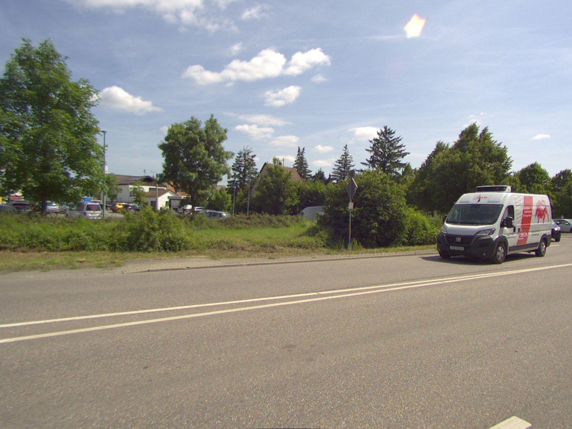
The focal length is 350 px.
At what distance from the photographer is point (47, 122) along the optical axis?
17.1m

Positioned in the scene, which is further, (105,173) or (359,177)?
(359,177)

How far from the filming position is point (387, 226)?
20262mm

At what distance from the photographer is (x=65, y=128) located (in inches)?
781

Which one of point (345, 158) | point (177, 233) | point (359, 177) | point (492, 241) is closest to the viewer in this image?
point (492, 241)

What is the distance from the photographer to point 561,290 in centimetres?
721

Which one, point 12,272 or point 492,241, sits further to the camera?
point 492,241

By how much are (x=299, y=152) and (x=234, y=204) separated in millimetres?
20153

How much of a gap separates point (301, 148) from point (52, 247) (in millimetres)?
62630

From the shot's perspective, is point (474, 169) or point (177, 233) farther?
point (474, 169)

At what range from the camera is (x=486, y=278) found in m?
8.34

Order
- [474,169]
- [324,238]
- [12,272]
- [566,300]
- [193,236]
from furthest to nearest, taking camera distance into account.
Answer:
[474,169], [324,238], [193,236], [12,272], [566,300]

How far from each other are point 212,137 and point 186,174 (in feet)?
10.5

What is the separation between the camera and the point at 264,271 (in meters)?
8.88

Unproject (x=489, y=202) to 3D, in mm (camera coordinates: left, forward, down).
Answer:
(-7492, 12885, -433)

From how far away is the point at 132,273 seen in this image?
8.28m

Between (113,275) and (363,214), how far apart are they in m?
14.9

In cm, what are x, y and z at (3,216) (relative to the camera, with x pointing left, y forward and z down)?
(1243, 1562, 6)

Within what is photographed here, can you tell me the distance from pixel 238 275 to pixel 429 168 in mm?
29545

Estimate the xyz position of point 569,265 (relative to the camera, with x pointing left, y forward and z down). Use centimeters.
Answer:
(-874, 1075, 151)

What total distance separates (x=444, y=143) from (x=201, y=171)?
2714cm

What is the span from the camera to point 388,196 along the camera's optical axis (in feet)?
67.1

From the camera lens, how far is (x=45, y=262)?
31.3 ft
